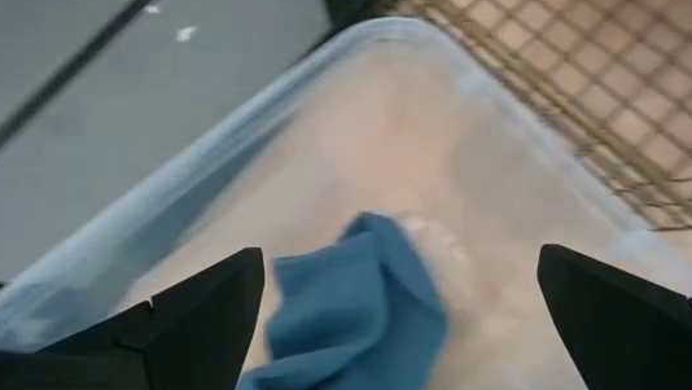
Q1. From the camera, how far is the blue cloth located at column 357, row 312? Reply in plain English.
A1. The estimated depth of the blue cloth located at column 357, row 312 from the camera is 267 mm.

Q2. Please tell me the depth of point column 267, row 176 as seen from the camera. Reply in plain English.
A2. The camera depth at point column 267, row 176 is 328 mm.

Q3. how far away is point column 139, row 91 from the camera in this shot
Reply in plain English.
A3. Point column 139, row 91 lies at roughly 1326 mm from the camera.

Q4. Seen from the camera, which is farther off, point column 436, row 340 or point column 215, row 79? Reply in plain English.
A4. Measured from the camera, the farther of point column 436, row 340 and point column 215, row 79 is point column 215, row 79.

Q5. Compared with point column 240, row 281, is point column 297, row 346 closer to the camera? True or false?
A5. false

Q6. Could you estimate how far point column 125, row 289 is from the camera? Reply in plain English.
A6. The estimated depth of point column 125, row 289 from the camera is 321 mm.

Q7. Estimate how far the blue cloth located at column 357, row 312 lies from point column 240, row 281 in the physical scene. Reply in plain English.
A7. From point column 240, row 281 to the blue cloth located at column 357, row 312 it is 186 mm.

